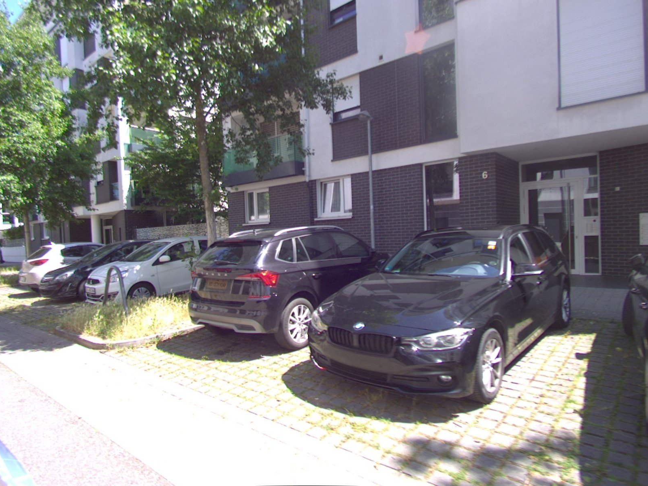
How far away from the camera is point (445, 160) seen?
1030 centimetres

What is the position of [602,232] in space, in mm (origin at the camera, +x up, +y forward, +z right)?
(248, 10182, 6833)

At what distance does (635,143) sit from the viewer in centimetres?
935

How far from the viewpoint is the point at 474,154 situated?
9710 mm

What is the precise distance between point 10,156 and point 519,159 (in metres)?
16.8

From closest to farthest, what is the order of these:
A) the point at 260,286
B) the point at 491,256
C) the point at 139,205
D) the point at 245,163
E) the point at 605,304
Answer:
the point at 260,286
the point at 491,256
the point at 605,304
the point at 245,163
the point at 139,205

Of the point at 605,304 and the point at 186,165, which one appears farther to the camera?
the point at 186,165

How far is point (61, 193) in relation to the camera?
15.7m

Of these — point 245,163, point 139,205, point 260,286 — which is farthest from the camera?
point 139,205

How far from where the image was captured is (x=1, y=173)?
1616 centimetres

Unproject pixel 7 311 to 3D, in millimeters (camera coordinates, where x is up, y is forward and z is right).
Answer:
(-1625, 9621, -7757)

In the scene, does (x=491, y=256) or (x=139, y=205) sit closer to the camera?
(x=491, y=256)

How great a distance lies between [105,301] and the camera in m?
7.59

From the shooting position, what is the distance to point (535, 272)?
13.5ft

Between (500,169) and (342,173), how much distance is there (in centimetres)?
438

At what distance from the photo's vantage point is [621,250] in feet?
31.9

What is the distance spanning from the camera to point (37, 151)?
14269mm

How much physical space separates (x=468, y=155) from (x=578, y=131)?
2263 mm

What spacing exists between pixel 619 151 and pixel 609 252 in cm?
232

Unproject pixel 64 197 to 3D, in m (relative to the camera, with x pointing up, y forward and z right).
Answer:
(1.74, 15.70, -10.31)

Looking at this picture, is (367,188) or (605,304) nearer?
(605,304)

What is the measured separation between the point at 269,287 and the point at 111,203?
69.0 feet

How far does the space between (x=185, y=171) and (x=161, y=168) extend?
232cm
